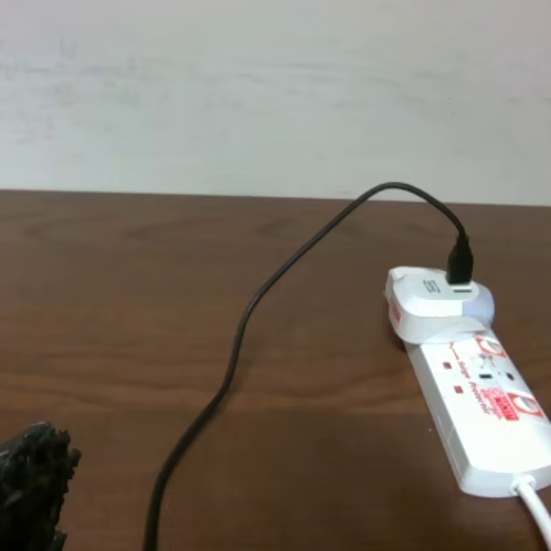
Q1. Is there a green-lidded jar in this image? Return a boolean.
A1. False

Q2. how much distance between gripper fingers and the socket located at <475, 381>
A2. 248 mm

